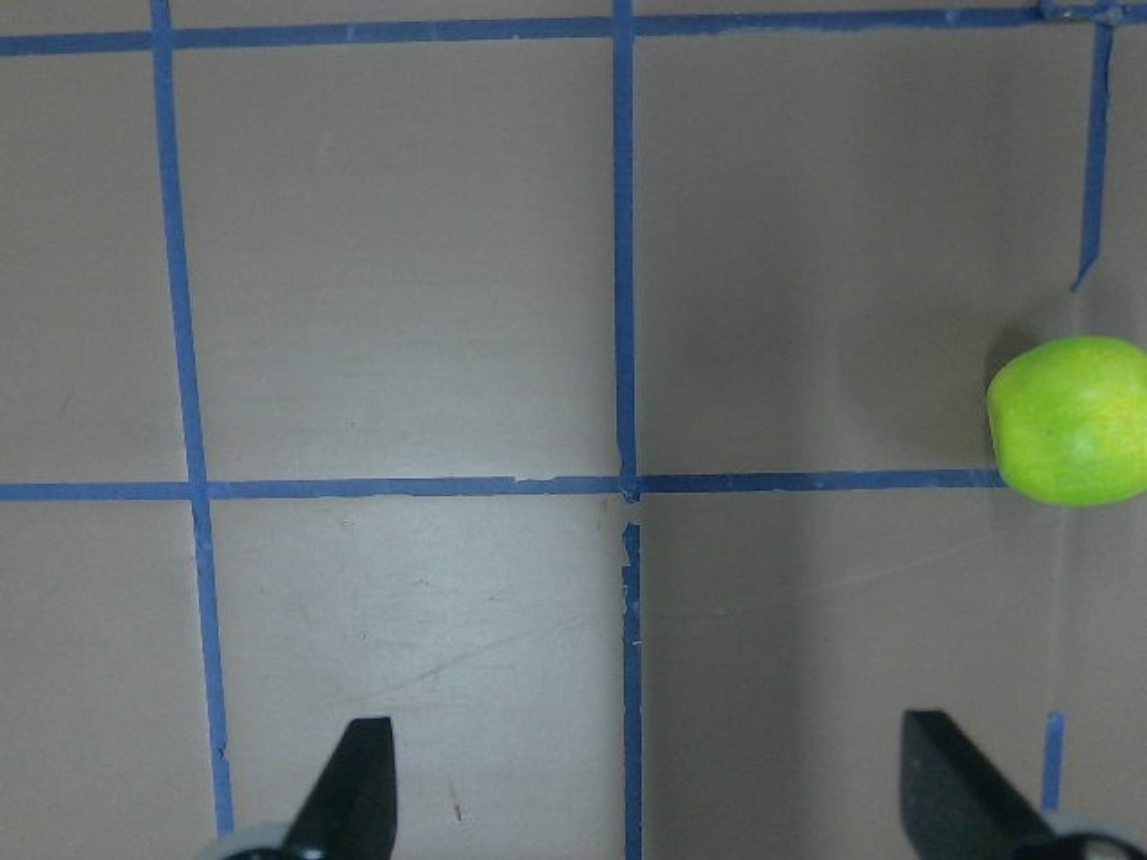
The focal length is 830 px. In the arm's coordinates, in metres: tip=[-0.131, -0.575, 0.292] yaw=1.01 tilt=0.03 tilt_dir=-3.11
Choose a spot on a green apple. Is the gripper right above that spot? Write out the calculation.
Green apple: pixel (1065, 402)
Going straight down, the gripper lands at: (613, 488)
Gap right in the image: about 0.212 m
Gap up in the image: about 0.046 m
Image right, in the arm's axes = (cos(yaw), sin(yaw)) = (cos(1.01), sin(1.01)) = (0.532, 0.847)
Image up, in the arm's axes = (-sin(yaw), cos(yaw)) = (-0.847, 0.532)
Move = gap right * image right + gap up * image up = 0.212 * (0.532, 0.847) + 0.046 * (-0.847, 0.532) = (0.074, 0.204) m
Target = tip + move = (-0.131, -0.575) + (0.074, 0.204) = (-0.057, -0.371) m
Distance to move = sqrt(0.074^2 + 0.204^2) = 0.217 m
Lined up (within 0.02 m)? 0.217 >= 0.02, so no
